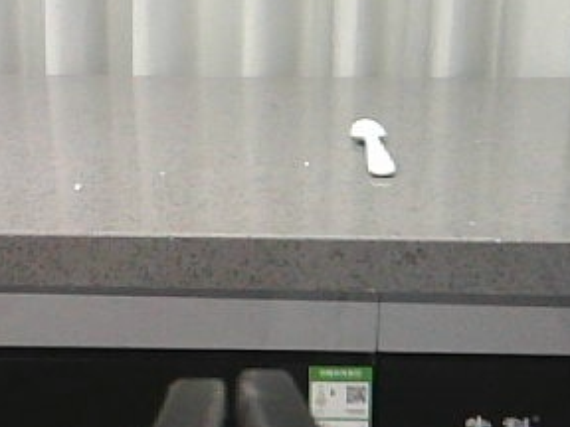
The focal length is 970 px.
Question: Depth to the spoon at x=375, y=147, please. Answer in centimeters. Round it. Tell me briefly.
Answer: The distance between the lens and the spoon at x=375, y=147 is 87 cm.

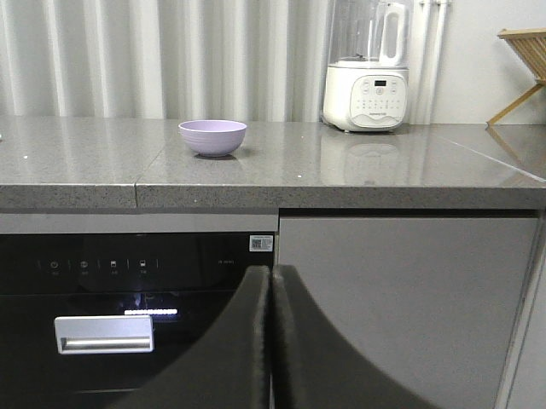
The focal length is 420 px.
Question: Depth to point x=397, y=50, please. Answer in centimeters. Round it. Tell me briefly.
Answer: The distance between the lens and point x=397, y=50 is 111 cm.

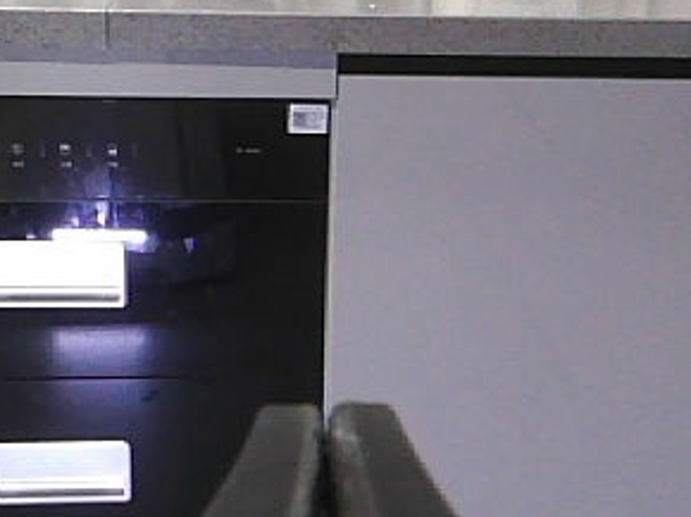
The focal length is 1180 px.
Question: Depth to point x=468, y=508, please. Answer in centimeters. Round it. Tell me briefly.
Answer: The distance between the lens and point x=468, y=508 is 140 cm.

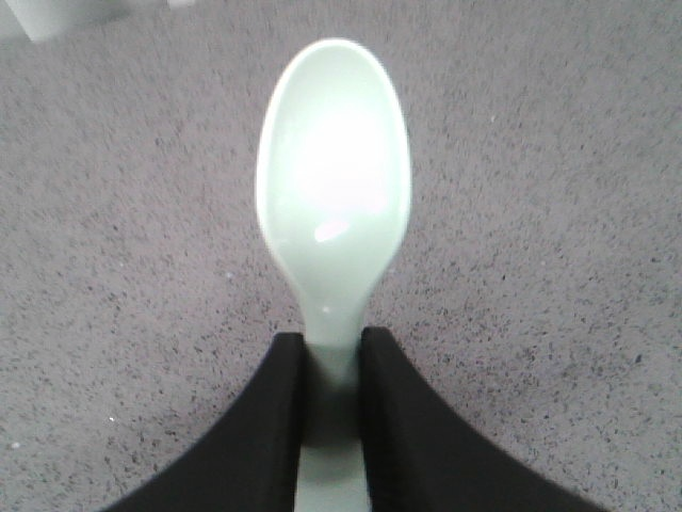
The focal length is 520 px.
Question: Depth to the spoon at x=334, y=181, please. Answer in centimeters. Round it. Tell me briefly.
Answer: The distance between the lens and the spoon at x=334, y=181 is 12 cm.

